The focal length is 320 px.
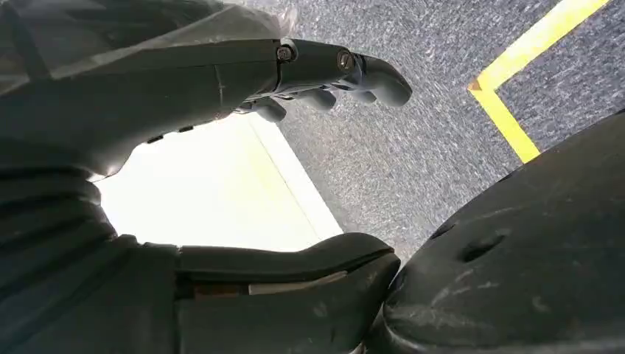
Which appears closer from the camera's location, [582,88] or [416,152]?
[582,88]

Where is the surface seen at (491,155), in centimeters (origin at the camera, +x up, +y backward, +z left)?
(3.8, -52.0, -28.7)

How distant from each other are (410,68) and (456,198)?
0.868 ft

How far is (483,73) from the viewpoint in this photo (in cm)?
46.9

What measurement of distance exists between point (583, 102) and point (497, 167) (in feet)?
0.506

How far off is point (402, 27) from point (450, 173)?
0.280 m

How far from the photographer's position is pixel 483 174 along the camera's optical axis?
1.791ft

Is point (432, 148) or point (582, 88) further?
point (432, 148)

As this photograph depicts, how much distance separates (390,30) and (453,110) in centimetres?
18.1

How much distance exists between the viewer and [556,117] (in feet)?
1.383

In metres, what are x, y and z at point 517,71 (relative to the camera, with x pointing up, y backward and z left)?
(0.148, -0.432, -0.275)

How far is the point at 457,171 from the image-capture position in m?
0.589

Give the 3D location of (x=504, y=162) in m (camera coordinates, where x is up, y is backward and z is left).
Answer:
(0.026, -0.506, -0.301)

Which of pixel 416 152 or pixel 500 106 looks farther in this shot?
pixel 416 152

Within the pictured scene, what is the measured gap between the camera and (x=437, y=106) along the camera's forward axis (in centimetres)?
55.7

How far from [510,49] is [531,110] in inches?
3.53

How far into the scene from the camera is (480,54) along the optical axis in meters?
0.457

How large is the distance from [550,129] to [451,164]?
0.584ft

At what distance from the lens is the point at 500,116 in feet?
1.571

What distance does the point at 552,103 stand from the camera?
1.371ft

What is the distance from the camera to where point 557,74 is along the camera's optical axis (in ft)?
1.307
